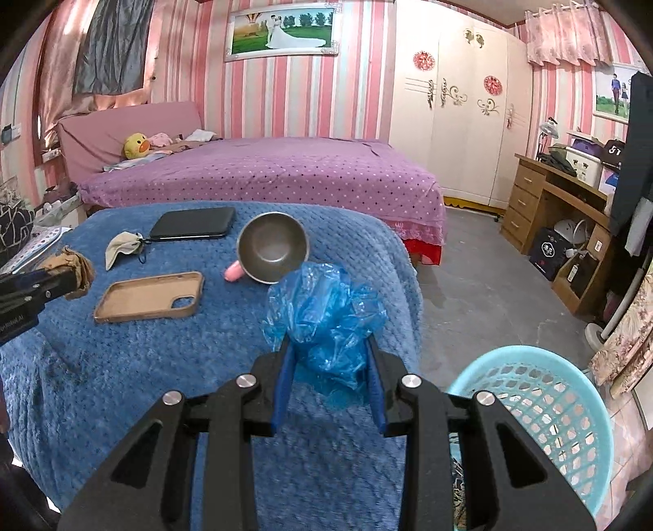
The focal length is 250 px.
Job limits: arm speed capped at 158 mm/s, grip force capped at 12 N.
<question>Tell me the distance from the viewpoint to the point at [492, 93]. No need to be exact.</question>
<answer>~63 inches</answer>
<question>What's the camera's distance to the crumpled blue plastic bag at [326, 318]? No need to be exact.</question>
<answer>~4 inches</answer>
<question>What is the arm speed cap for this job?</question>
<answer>158 mm/s</answer>
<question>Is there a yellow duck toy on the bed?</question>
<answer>Yes, near the headboard.</answer>
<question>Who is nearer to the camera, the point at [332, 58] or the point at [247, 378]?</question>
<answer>the point at [247, 378]</answer>
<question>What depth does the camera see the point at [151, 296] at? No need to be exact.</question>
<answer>~10 inches</answer>
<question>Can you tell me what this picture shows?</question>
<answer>A black gripper holds a crumpled blue plastic bag over a blue-covered surface with a metal mug and a tan tray, in a bedroom with pink striped walls, a bed, a wardrobe and a wooden desk.</answer>
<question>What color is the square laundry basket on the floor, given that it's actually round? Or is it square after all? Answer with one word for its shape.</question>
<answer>Round</answer>
